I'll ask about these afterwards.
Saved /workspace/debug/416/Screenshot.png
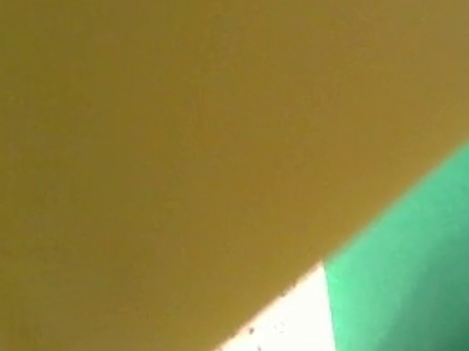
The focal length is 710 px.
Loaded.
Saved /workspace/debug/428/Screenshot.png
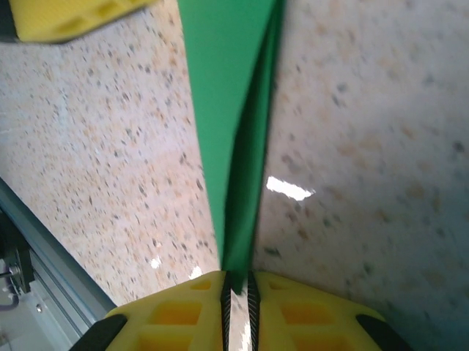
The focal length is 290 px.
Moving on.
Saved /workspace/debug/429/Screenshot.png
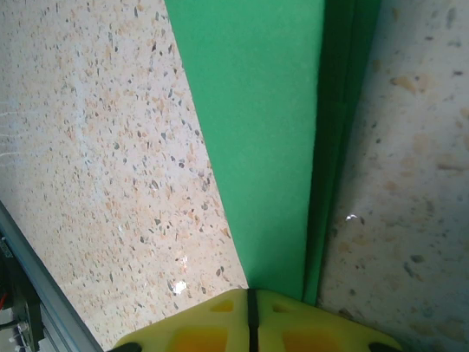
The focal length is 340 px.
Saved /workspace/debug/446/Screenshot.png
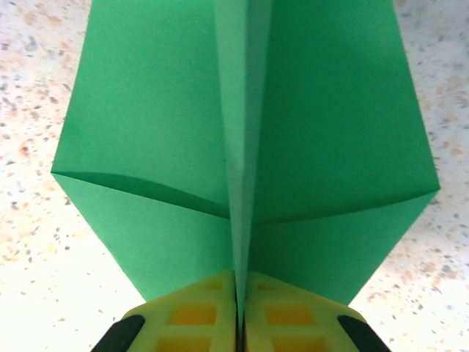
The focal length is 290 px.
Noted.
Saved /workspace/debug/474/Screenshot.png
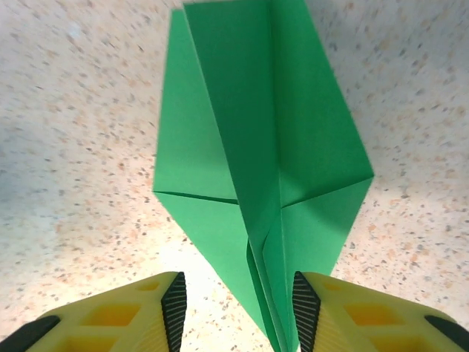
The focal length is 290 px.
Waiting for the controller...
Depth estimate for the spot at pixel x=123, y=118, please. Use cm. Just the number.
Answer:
16.8
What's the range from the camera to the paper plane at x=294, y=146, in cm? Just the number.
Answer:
13.8
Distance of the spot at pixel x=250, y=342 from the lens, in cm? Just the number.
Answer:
17.3
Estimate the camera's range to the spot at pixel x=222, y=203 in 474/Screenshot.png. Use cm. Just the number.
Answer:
15.9
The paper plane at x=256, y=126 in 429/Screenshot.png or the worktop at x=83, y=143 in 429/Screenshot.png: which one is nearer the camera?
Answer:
paper plane
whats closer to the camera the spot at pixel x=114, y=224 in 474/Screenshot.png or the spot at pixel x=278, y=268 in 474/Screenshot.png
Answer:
spot at pixel x=278, y=268 in 474/Screenshot.png
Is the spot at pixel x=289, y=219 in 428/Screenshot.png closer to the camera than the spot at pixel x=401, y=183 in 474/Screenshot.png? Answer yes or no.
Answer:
Yes.
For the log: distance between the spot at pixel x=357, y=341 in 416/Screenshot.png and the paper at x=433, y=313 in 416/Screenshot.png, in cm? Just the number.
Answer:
1.2
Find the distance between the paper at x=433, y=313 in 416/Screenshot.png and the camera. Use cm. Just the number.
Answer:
8.2
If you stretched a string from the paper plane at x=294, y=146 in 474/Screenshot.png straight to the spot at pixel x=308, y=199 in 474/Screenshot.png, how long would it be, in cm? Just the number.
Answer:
2.6
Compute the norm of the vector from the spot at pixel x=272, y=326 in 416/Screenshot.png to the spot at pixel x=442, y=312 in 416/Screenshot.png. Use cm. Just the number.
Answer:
3.2
